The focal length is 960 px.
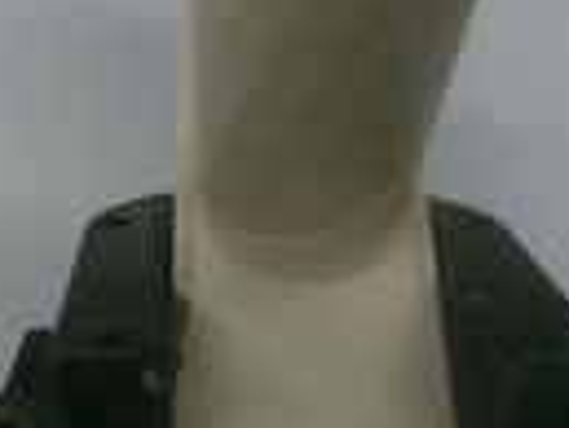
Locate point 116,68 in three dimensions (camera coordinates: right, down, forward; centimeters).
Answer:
(-4.0, -3.4, 22.4)

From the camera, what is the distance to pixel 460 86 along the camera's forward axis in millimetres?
237

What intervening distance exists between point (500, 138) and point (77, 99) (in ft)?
0.324

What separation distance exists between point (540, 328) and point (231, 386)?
27 mm

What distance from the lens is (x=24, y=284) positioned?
0.189m

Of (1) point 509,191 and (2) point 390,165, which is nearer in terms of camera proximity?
(2) point 390,165

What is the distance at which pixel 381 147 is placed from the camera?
0.283ft

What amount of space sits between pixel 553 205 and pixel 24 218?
0.117 metres

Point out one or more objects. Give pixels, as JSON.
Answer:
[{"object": "brush", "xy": [341, 33]}]

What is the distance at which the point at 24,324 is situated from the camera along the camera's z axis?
18.4 cm

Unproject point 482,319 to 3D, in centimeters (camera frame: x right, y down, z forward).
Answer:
(1.7, 0.9, 8.6)

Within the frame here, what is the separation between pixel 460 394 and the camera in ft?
0.290

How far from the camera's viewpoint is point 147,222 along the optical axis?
0.342 ft

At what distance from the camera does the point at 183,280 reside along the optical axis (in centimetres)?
9.3

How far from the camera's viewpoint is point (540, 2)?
0.258 m

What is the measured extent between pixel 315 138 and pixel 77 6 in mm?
165
